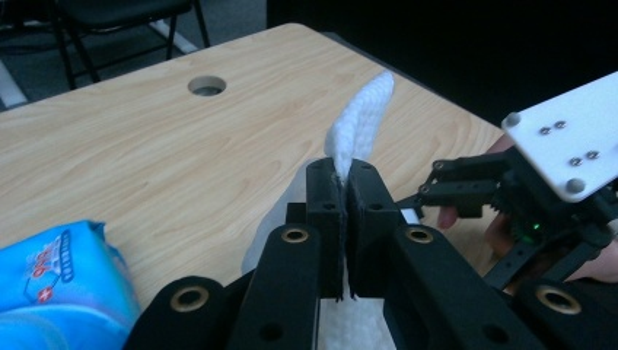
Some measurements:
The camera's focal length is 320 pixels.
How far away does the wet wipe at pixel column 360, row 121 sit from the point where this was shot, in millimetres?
about 132 mm
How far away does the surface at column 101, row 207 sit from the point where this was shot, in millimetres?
about 280 mm
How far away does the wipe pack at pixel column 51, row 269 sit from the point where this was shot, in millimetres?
about 174 mm
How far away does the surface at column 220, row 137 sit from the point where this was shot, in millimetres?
about 356 mm
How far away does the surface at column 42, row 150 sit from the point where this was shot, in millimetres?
about 316 mm
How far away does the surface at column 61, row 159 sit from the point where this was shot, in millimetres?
about 311 mm
